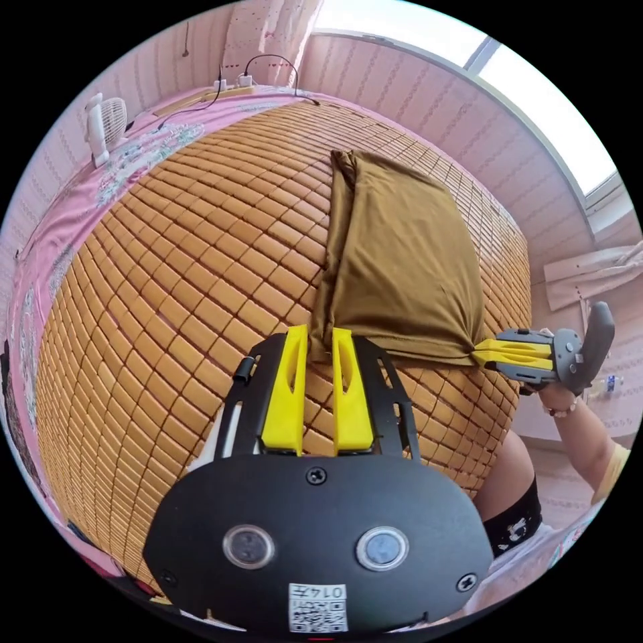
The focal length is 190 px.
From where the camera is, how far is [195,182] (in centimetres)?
19.3

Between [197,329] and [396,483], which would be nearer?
[396,483]

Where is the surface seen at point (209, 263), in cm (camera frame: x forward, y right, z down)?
(17.8, -12.6, -7.1)

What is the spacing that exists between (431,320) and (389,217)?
150 mm

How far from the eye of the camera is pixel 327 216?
0.711ft

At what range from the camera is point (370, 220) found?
0.720 ft

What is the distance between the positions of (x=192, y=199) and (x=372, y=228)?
9.96 inches

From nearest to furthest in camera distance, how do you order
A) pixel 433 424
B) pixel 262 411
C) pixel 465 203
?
pixel 262 411
pixel 433 424
pixel 465 203

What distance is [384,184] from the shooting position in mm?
250

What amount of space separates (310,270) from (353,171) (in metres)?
0.199

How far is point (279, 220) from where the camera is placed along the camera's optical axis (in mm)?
203

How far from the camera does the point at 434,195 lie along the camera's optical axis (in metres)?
0.268

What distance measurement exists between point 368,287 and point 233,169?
0.901 feet

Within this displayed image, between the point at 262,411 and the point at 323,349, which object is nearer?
the point at 262,411

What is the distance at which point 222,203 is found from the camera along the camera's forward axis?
194mm

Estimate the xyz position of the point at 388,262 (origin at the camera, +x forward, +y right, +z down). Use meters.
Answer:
(0.209, 0.078, -0.078)

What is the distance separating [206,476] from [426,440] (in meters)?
0.238

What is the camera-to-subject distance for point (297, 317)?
18.5cm

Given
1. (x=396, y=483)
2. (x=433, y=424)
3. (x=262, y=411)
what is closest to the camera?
(x=396, y=483)

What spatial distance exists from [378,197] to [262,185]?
169mm

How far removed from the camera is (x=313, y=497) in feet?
0.130

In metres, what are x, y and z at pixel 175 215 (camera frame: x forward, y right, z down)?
(0.179, -0.199, -0.152)
